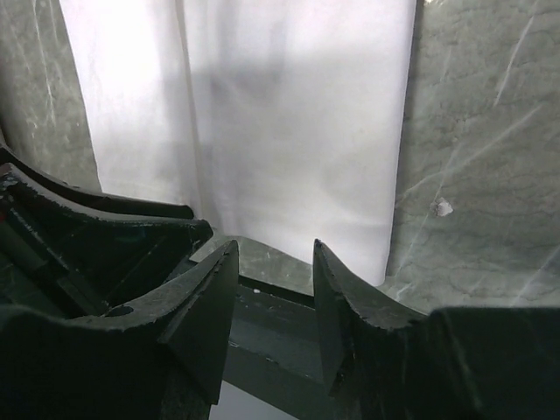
**The point at <296, 23> vs the point at <193, 53>, which is nearer the lens?**
the point at <296, 23>

**What distance is the point at <370, 31> from the camera at? Roughly is fine. Say it as you would aloud.**
fifteen centimetres

**Check: the point at <292, 188> nearer than 50 centimetres to camera? (yes/no)**
yes

**Tell me the distance from the viewpoint to the point at <476, 260>. Roughly is fine. Say it as you would aloud.**
sixteen centimetres

**What depth would a depth sensor at the camera report for the point at <100, 218>? Roughly is fine. Say it as you would aloud.**
eighteen centimetres

**What's the camera depth reading for the point at <50, 272>? Roughly is fine. Say it as you would aloud.**
sixteen centimetres

**Tell me the distance between the point at <476, 260> and the point at <292, 188>. Roughly is fine. Say it as you would aloud.**
ten centimetres

**What is the Euclidean distance between the point at <193, 53> and the point at <100, 218>? Roughly is fine. Say it as you would aloud.**
eleven centimetres

